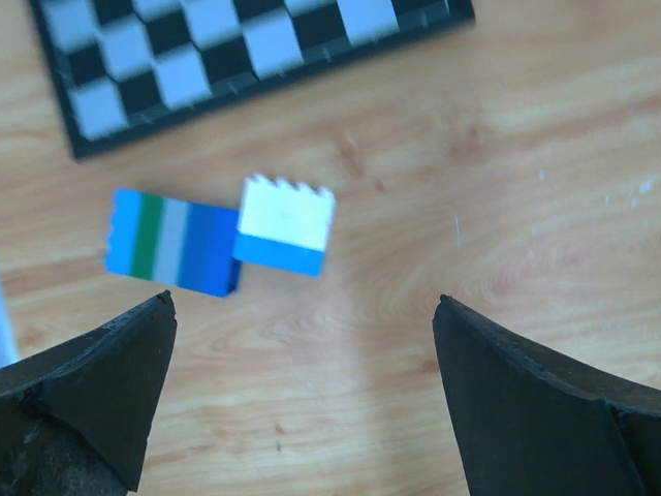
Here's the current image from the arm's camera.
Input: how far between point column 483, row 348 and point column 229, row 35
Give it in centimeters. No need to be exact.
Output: Around 30 centimeters, point to point.
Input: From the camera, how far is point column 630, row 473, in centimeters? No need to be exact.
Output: Its depth is about 6 centimeters.
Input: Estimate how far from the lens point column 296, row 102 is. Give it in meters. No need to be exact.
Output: About 0.35 meters.
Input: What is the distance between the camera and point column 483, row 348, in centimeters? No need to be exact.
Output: Approximately 11 centimeters.
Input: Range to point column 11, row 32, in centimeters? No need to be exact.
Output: It's about 36 centimeters away.
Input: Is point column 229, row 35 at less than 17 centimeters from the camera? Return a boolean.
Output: False
